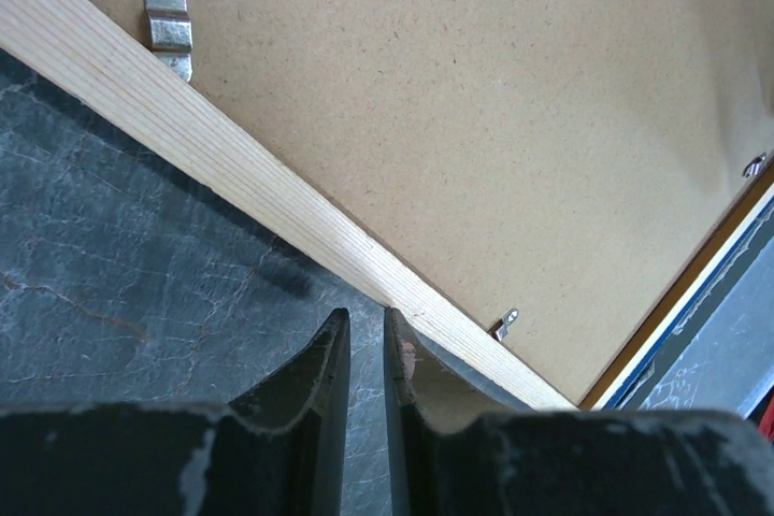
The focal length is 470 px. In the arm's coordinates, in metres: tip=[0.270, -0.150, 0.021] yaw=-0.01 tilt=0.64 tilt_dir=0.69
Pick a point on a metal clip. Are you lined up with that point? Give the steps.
Metal clip: pixel (168, 29)
Going straight down, the gripper lands at: (343, 295)
Offset right in the picture: about -0.043 m
Offset up in the picture: about 0.084 m
Picture right, in the arm's axes = (cos(yaw), sin(yaw)) = (cos(-0.01), sin(-0.01)) = (1.000, -0.010)
Picture up, in the arm's axes = (-sin(yaw), cos(yaw)) = (0.010, 1.000)
Move = offset right * picture right + offset up * picture up = -0.043 * (1.000, -0.010) + 0.084 * (0.010, 1.000) = (-0.042, 0.084) m
Goal = tip + move = (0.270, -0.150) + (-0.042, 0.084) = (0.228, -0.066) m
Distance to move = sqrt((-0.042)^2 + 0.084^2) = 0.094 m
Lined up (within 0.02 m)? 0.094 >= 0.02, so no
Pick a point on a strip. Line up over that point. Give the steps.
Strip: pixel (57, 34)
Going straight down, the gripper lands at: (343, 295)
Offset right in the picture: about -0.062 m
Offset up in the picture: about 0.083 m
Picture right, in the arm's axes = (cos(yaw), sin(yaw)) = (cos(-0.01), sin(-0.01)) = (1.000, -0.010)
Picture up, in the arm's axes = (-sin(yaw), cos(yaw)) = (0.010, 1.000)
Move = offset right * picture right + offset up * picture up = -0.062 * (1.000, -0.010) + 0.083 * (0.010, 1.000) = (-0.061, 0.084) m
Goal = tip + move = (0.270, -0.150) + (-0.061, 0.084) = (0.209, -0.066) m
Distance to move = sqrt((-0.061)^2 + 0.084^2) = 0.104 m
Lined up to begin with (within 0.02 m)? 0.104 >= 0.02, so no
